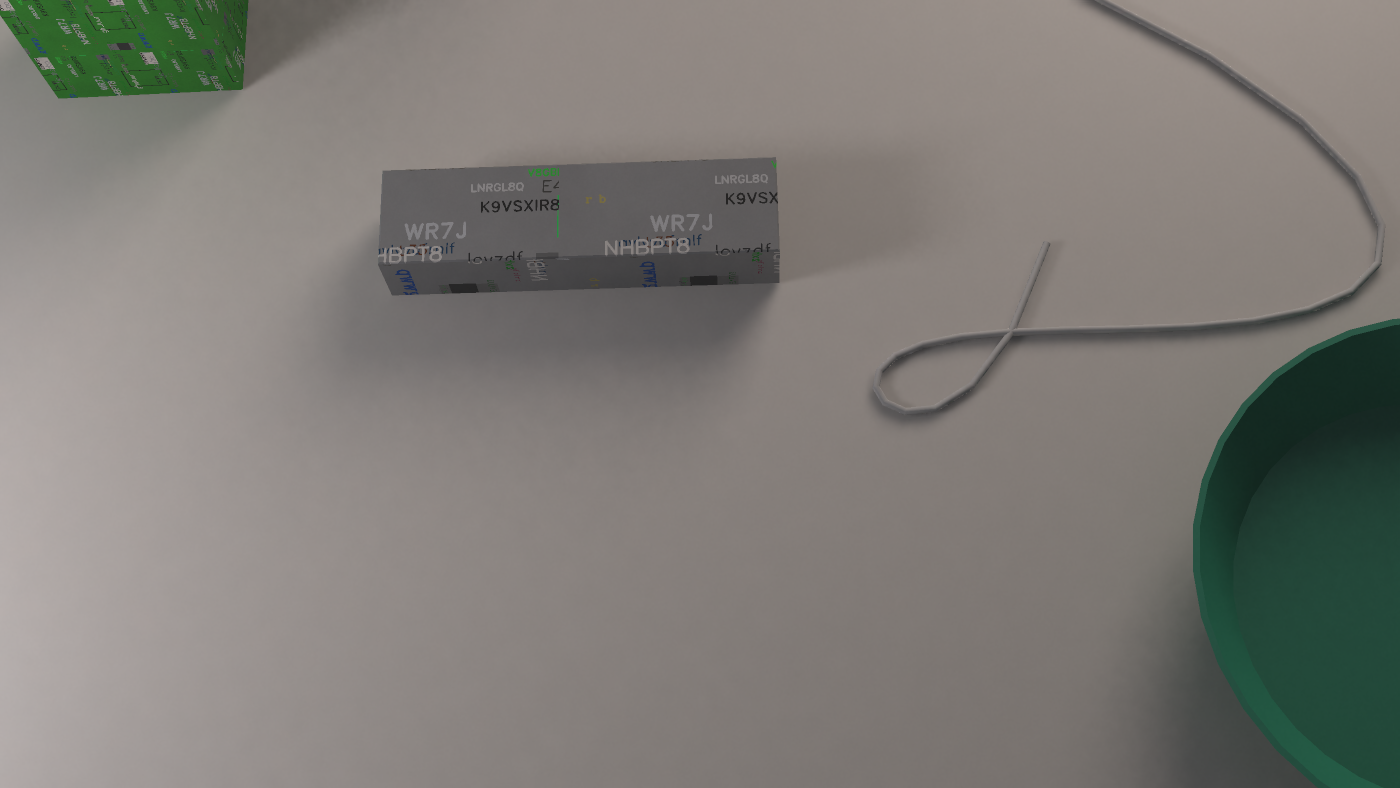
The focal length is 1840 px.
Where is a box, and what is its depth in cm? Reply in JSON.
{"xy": [580, 226], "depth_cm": 87.0}
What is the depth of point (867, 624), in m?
0.833
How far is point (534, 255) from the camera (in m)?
0.866
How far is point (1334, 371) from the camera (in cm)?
83.7
